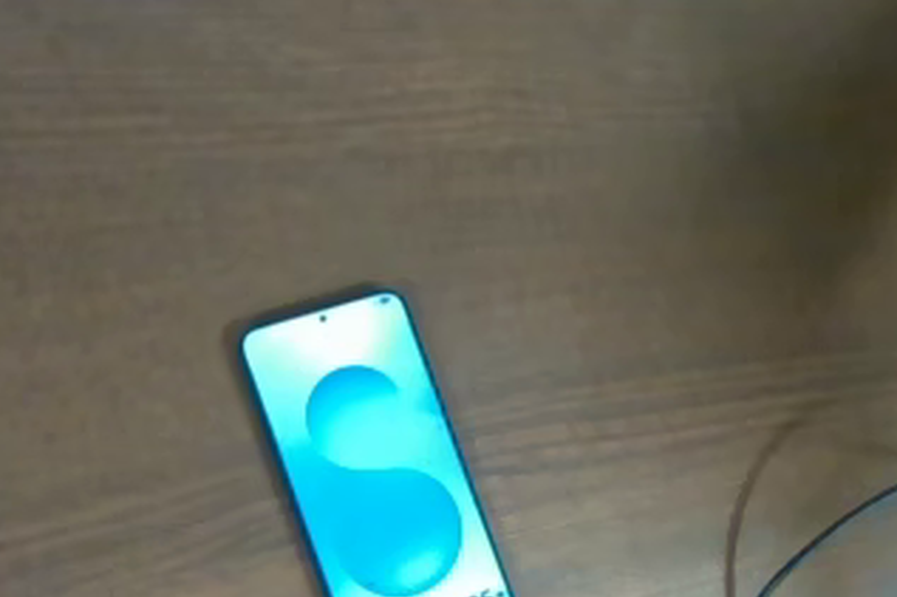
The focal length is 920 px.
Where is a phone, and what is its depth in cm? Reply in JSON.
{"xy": [335, 360], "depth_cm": 39.8}
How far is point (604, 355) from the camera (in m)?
0.461
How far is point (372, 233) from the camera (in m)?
0.424
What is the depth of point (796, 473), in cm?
49.4
